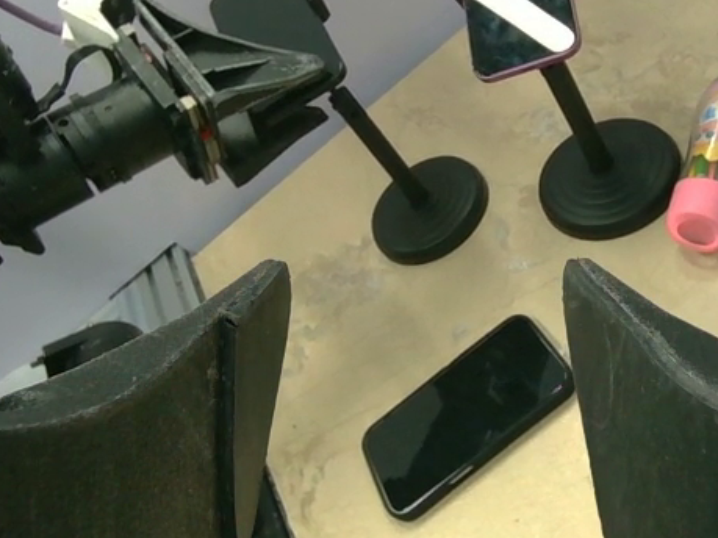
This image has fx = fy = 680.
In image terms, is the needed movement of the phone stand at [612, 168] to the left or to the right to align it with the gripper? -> left
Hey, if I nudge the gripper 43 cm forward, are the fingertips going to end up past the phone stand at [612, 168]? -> yes
